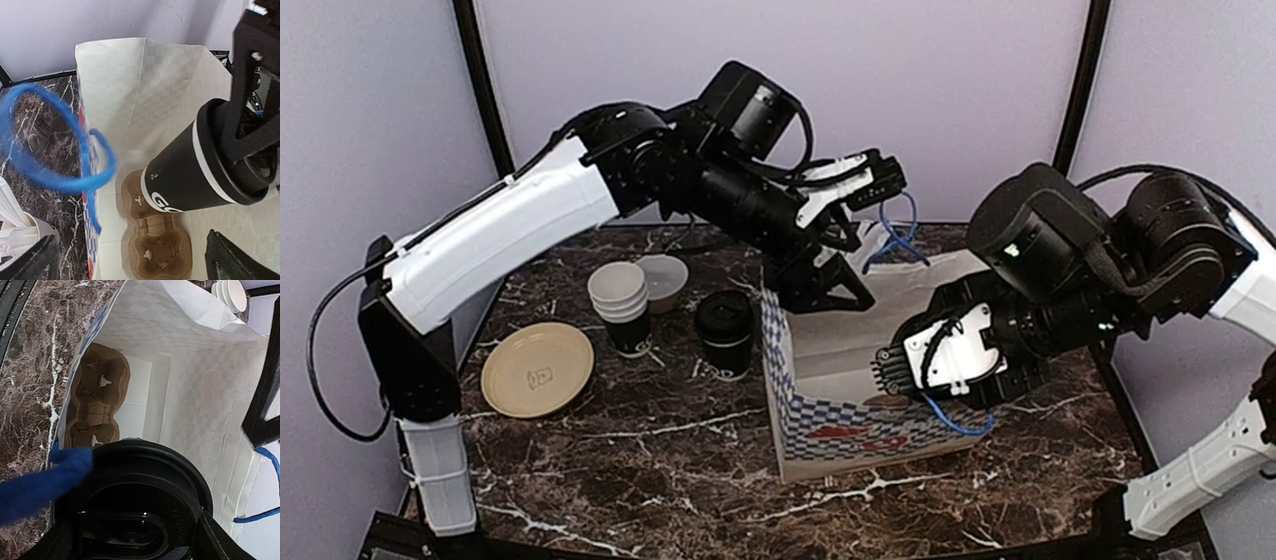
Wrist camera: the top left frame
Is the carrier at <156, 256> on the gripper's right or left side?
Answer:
Right, I think.
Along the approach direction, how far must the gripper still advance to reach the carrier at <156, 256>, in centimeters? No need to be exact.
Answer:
That'd be 15 cm.
